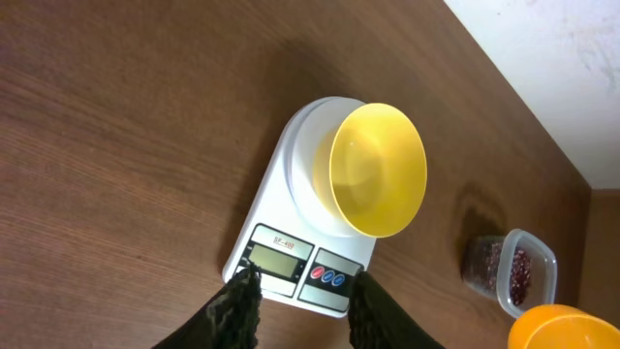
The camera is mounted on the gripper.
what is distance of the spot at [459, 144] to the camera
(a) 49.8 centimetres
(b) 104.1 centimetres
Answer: (a)
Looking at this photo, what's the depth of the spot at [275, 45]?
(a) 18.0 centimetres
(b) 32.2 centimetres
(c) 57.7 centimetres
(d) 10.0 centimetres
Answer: (b)
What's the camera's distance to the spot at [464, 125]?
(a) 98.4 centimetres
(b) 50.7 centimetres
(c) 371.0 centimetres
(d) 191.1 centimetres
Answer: (b)
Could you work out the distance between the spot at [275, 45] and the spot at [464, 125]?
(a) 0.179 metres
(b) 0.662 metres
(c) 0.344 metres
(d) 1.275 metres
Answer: (c)
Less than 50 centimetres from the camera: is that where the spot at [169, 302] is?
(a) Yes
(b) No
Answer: (a)
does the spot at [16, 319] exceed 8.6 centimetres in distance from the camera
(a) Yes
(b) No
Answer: (a)
